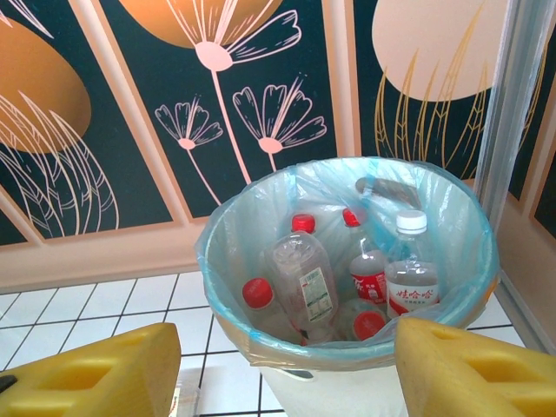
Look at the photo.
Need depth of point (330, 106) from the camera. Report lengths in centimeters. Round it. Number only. 57
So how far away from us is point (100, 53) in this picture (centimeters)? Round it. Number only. 52
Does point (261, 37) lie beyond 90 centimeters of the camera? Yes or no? No.
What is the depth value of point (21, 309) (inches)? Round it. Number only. 30
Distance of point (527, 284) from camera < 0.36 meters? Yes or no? No.
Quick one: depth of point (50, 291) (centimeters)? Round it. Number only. 79
